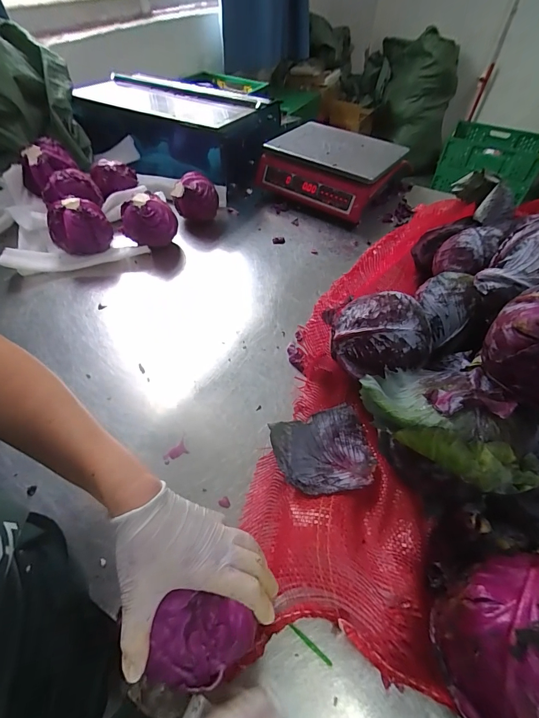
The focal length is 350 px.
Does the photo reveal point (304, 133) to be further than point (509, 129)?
No

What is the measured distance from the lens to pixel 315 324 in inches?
19.30

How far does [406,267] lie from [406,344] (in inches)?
9.75

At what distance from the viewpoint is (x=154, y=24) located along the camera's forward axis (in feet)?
3.527

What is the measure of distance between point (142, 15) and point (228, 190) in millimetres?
723

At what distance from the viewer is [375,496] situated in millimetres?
393

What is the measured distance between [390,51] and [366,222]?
115.5 cm

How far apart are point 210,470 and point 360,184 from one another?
0.588 metres

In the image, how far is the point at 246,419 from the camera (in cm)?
48.0

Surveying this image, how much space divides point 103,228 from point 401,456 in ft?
2.006

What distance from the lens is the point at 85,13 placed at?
3.087 feet

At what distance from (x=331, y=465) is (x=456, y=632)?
199 mm

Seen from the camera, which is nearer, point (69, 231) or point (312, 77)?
point (69, 231)

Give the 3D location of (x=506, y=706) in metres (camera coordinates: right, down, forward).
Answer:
(0.153, 0.226, 0.224)

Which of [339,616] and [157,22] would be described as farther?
[157,22]

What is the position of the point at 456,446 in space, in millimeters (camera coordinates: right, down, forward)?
(170, 79, 314)

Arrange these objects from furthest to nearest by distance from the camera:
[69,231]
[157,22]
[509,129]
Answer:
[509,129], [157,22], [69,231]

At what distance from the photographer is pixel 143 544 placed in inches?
9.90

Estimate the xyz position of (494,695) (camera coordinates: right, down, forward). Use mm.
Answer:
(150, 224, 230)

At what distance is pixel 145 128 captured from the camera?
30.28 inches

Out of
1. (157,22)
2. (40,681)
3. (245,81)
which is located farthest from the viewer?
(245,81)

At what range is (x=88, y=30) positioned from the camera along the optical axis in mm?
947

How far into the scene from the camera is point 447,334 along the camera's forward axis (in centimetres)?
45.7
